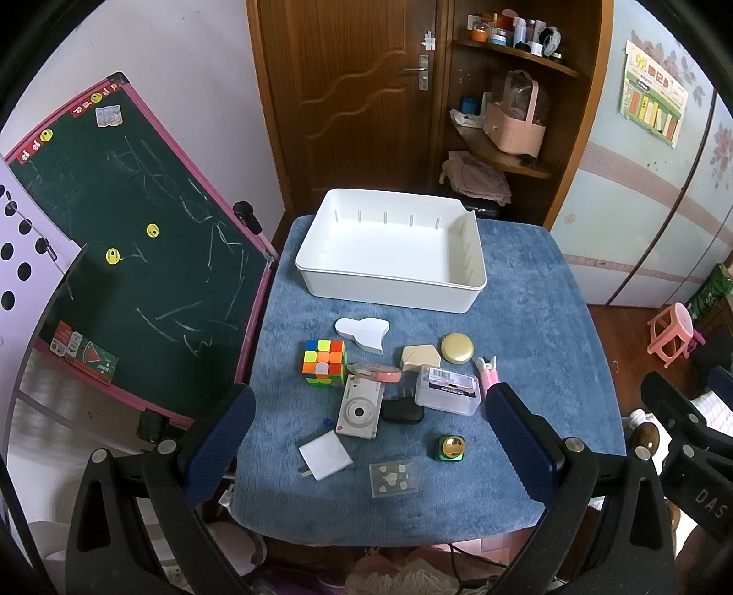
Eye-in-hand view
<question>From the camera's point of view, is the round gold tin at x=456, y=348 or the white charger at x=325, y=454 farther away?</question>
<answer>round gold tin</answer>
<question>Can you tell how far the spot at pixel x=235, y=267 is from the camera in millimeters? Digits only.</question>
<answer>624</answer>
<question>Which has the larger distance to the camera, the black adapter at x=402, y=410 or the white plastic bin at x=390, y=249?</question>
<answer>white plastic bin</answer>
